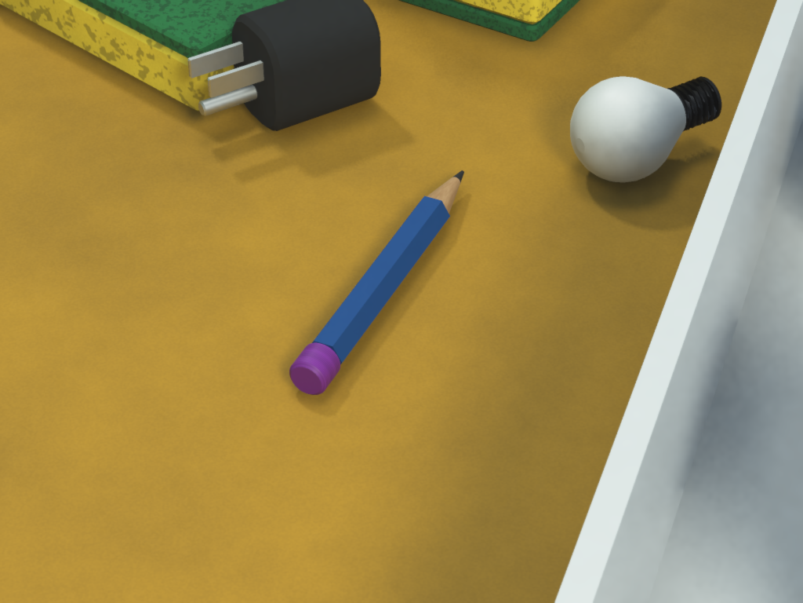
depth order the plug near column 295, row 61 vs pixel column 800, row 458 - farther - the plug near column 295, row 61
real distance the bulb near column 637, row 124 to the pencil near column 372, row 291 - 0.10 metres
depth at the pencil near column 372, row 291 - 0.53 metres
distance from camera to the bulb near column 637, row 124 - 0.56 metres
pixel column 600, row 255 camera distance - 0.56 metres
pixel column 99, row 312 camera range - 0.54 metres
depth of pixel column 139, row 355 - 0.52 metres
